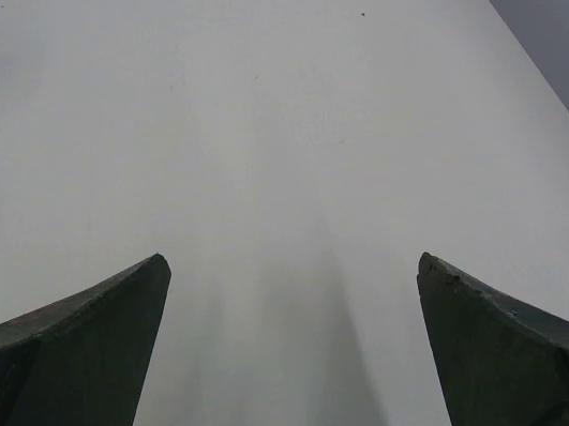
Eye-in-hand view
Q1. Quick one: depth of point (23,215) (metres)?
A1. 0.230 m.

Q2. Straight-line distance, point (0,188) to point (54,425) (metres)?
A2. 0.201 m.

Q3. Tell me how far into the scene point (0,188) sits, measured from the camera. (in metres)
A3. 0.239 m.

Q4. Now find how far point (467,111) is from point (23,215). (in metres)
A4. 0.291 m.

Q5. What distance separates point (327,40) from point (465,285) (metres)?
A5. 0.272 m.

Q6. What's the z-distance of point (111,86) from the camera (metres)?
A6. 0.289 m.

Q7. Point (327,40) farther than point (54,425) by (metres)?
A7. 0.250 m.

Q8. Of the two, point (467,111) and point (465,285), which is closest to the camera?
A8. Point (465,285).

